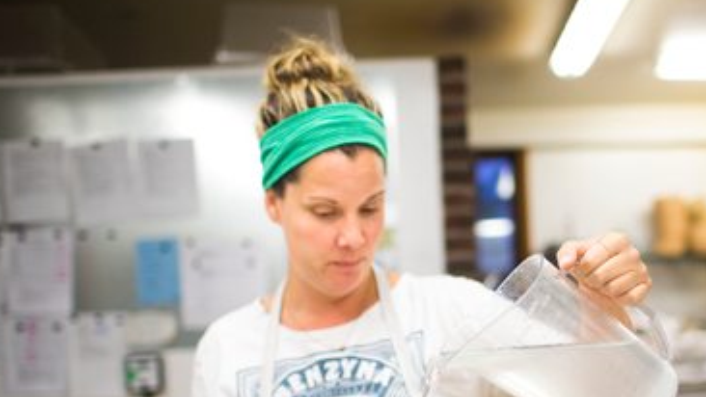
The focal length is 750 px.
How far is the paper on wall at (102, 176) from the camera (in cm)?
245.3
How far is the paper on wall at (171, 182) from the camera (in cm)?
245.3
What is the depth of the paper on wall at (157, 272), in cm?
244.9
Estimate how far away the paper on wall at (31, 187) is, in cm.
245.7
